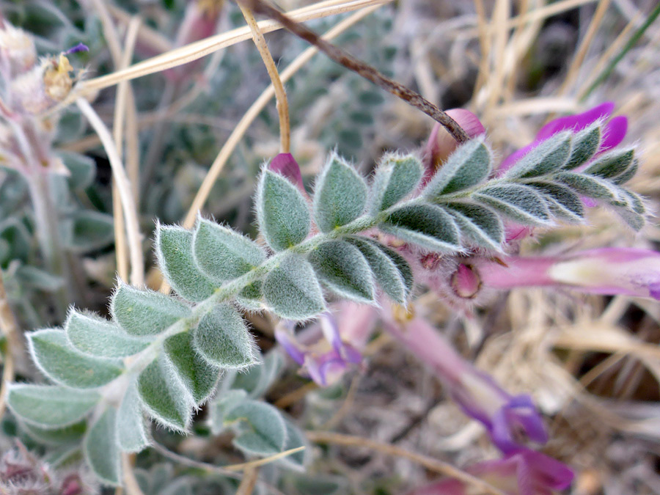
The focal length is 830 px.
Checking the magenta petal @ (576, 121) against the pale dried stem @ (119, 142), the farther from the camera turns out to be the pale dried stem.
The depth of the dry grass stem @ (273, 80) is 9.6 cm.
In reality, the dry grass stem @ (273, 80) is 0.1 cm wide.
